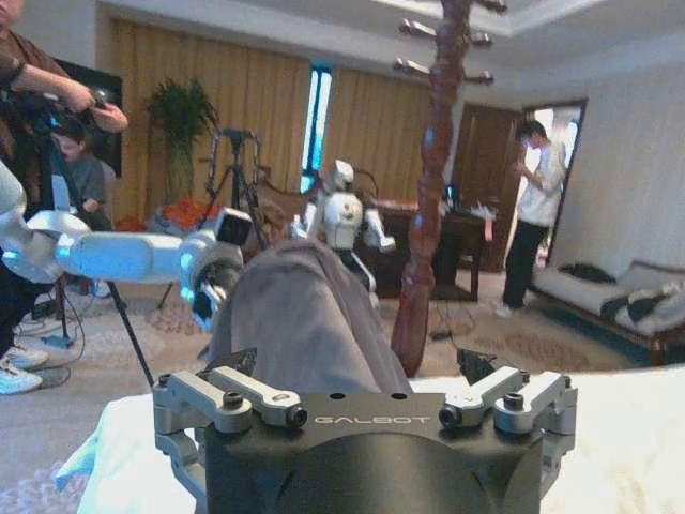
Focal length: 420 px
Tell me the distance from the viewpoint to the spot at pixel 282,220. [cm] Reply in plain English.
Relative to the camera, the spot at pixel 282,220 sits at a depth of 416.2 cm.
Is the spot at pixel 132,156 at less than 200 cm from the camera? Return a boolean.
False
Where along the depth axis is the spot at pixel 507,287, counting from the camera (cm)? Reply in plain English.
The depth of the spot at pixel 507,287 is 384.5 cm.
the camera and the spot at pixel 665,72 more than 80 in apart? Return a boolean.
True
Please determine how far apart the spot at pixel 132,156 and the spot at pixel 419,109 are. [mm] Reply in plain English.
The distance of the spot at pixel 132,156 from the spot at pixel 419,109 is about 3632 mm.
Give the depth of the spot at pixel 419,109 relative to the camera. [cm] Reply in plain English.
In this image, the depth of the spot at pixel 419,109 is roughly 564.1 cm.
